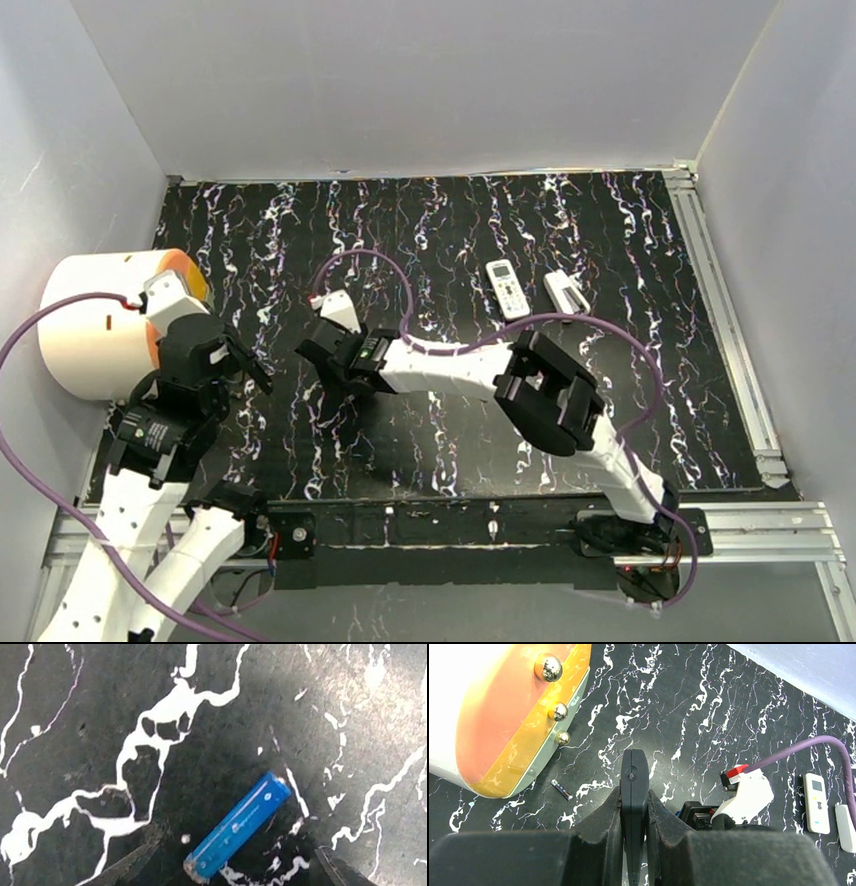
<question>Checking: how far is the spot at (x=34, y=868) from my camera right now, in cm? Digits only.</question>
<answer>17.0</answer>
<question>Checking: how far is the spot at (x=252, y=791) from my camera right now, in cm? Digits only.</question>
<answer>14.8</answer>
<question>Checking: how far is the spot at (x=23, y=748) from my camera right now, in cm? Digits only.</question>
<answer>16.5</answer>
<question>Checking: how far is the blue battery at (x=238, y=826) from my camera right now, in cm? Digits only.</question>
<answer>14.8</answer>
<question>Checking: how far is the spot at (x=101, y=661) from my camera right now, in cm? Digits only.</question>
<answer>15.8</answer>
<question>Checking: how far is the spot at (x=180, y=801) from my camera right now, in cm? Digits only.</question>
<answer>15.9</answer>
<question>Estimate how far the spot at (x=34, y=868) lies from the blue battery at (x=238, y=826) in the physical scene. Use cm. Digits only.</question>
<answer>7.7</answer>
<question>how far away is the spot at (x=388, y=834) from the camera in this shot
Use cm. Digits only.</question>
<answer>15.1</answer>
